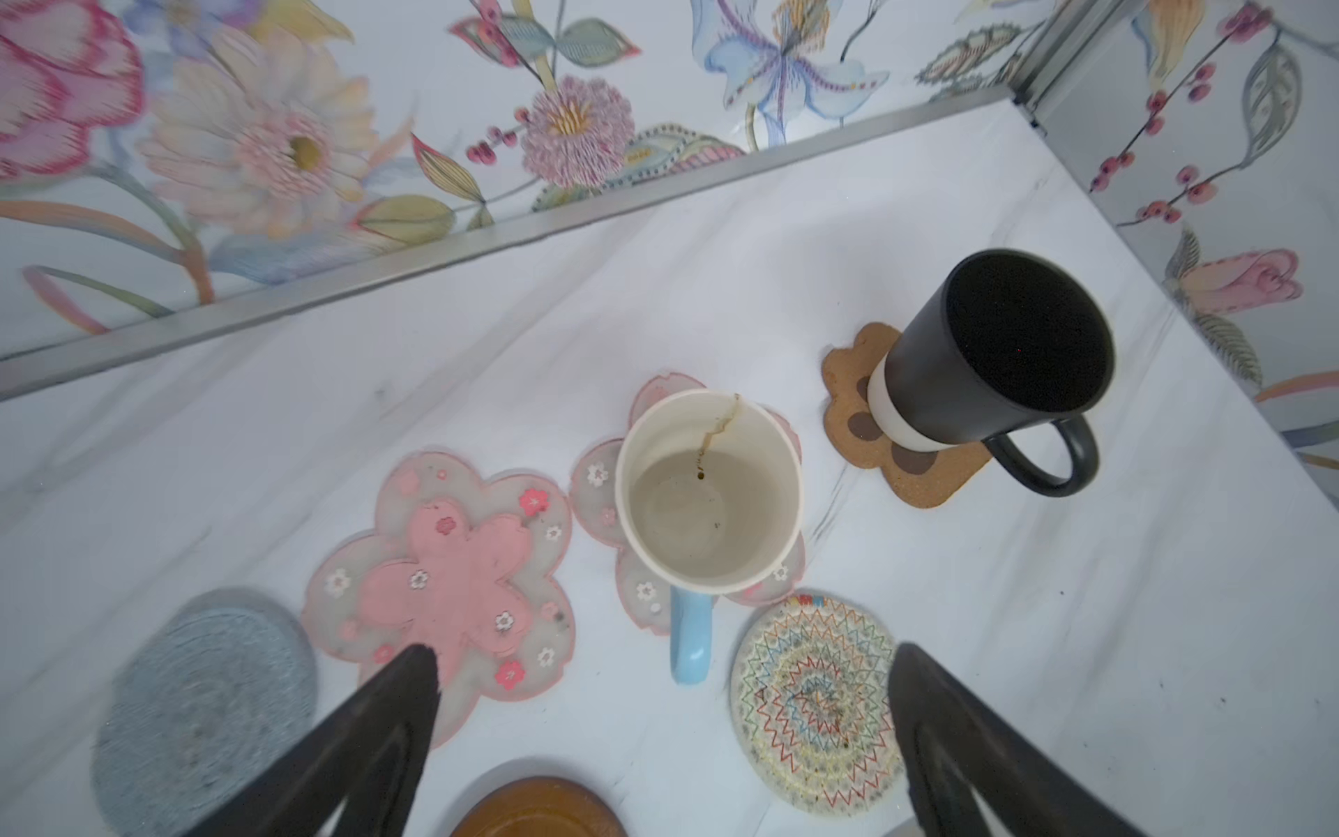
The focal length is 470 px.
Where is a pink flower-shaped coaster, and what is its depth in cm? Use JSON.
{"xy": [448, 582], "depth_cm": 28.0}
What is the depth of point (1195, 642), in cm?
29.7
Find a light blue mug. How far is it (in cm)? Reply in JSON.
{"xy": [708, 483], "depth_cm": 29.9}
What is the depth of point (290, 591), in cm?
27.5
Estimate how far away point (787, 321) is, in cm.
35.5
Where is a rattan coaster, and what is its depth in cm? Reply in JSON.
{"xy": [923, 478], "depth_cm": 31.7}
